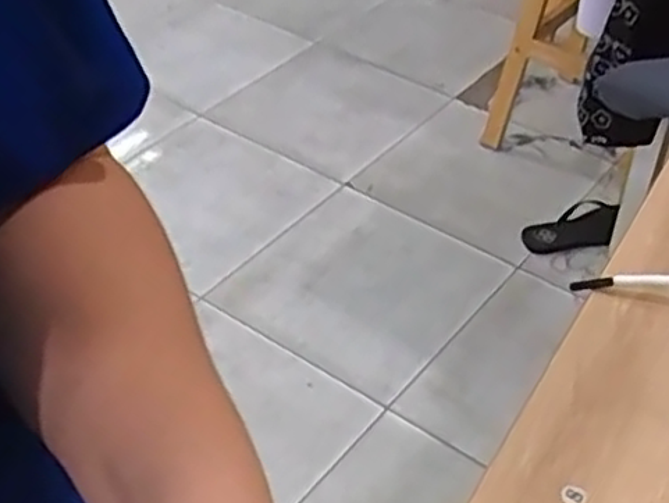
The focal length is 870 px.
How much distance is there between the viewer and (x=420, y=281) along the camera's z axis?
62.97 inches

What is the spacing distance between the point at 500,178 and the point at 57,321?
1589 mm

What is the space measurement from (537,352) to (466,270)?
9.70 inches

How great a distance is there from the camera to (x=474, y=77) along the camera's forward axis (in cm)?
213.7

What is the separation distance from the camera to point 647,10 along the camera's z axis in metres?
1.166

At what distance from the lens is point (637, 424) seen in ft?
1.295

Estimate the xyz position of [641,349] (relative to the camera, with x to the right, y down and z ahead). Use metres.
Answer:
(0.158, 0.050, 0.435)

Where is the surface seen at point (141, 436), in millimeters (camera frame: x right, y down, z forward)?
(-54, 53, 248)

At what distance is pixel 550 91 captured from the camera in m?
2.045

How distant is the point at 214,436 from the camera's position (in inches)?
9.80

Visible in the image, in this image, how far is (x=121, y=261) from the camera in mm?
323

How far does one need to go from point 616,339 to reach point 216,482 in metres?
0.278

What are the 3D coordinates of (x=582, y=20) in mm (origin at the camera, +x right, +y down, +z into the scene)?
(382, -355, 1342)

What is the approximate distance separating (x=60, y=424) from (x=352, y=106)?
177.9cm

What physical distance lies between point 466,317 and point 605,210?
0.366 metres

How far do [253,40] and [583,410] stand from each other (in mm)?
1925

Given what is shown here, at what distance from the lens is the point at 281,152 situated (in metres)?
1.874

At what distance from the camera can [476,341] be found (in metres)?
1.467
